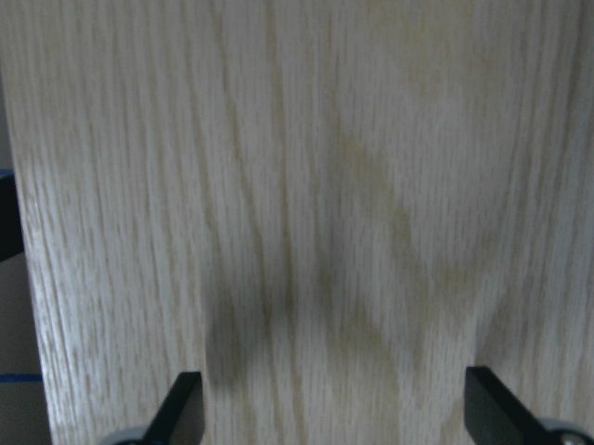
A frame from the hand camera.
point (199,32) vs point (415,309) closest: point (199,32)
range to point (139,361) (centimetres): 16.4
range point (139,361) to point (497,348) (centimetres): 14.0
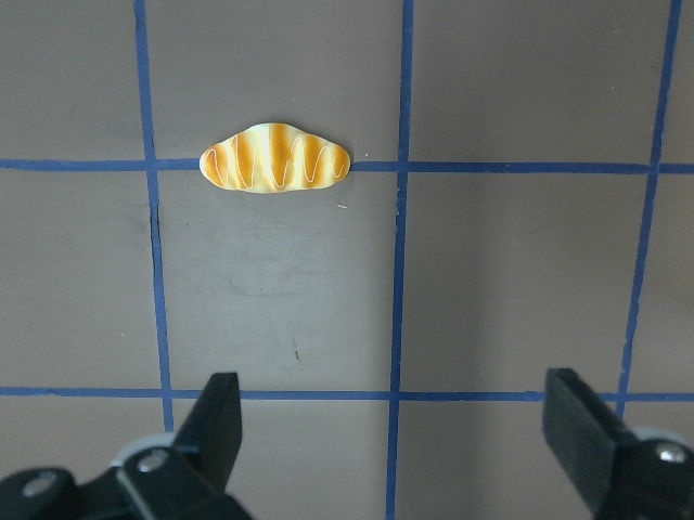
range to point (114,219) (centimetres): 48.7
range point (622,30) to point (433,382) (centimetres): 37.4
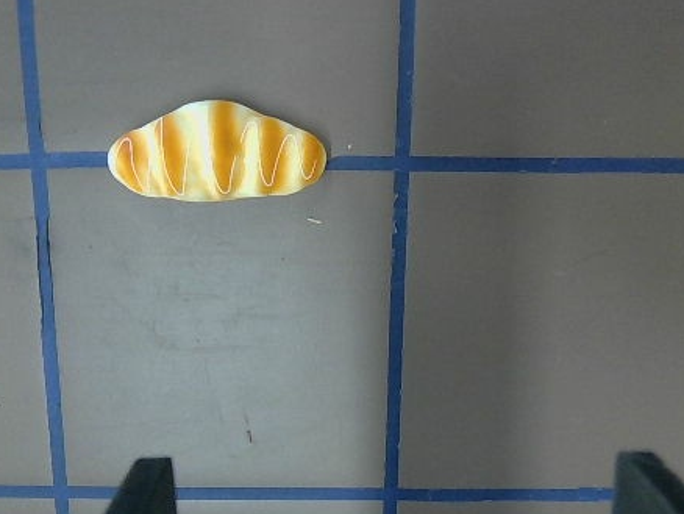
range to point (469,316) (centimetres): 49.6
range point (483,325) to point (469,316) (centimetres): 1.2
